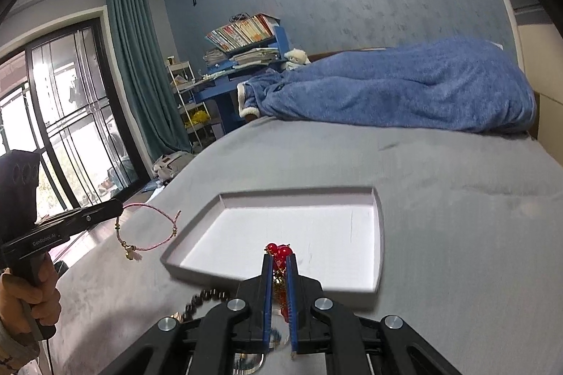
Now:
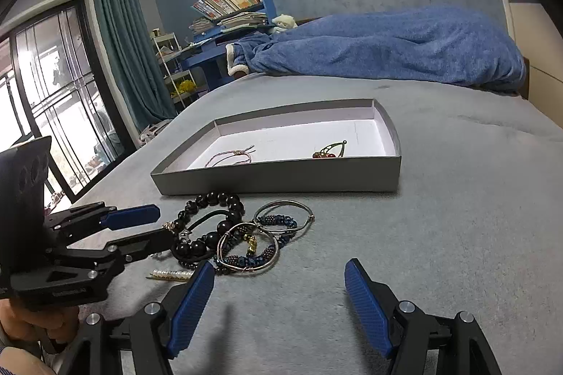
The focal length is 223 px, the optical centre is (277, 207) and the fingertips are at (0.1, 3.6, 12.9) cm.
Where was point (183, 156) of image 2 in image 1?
[190, 235]
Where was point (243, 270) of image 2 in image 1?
[236, 370]
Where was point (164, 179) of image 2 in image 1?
[172, 267]
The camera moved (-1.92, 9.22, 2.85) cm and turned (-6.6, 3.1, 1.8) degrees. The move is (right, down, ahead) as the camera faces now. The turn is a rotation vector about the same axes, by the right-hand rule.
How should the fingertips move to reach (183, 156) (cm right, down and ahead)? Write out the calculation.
Same point in image 1: (190, 235)
Lens distortion: too large to triangulate
Depth ≈ 32.2 cm
Right of the camera ≈ -14.7 cm
Down from the camera ≈ -8.1 cm
From the fingertips = (right, down, depth) − fingertips = (-14.7, -8.1, 32.2) − (0.1, 3.6, 12.9) = (-14.8, -11.7, 19.3) cm
Between the fingers? no
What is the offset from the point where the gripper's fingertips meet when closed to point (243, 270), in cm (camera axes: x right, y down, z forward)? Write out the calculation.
Same point in image 1: (236, 370)
Lens distortion: too large to triangulate
Depth ≈ 15.2 cm
Right of the camera = (x − centre x) × depth ÷ focal length = (243 − 277) × 15.2 ÷ 223 = -2.3 cm
Down from the camera = (y − centre y) × depth ÷ focal length = (270 − 207) × 15.2 ÷ 223 = 4.3 cm
From the fingertips = (right, down, depth) − fingertips = (-2.3, 4.3, 15.2) − (0.1, 3.6, 12.9) = (-2.4, 0.7, 2.3) cm
Between the fingers? no
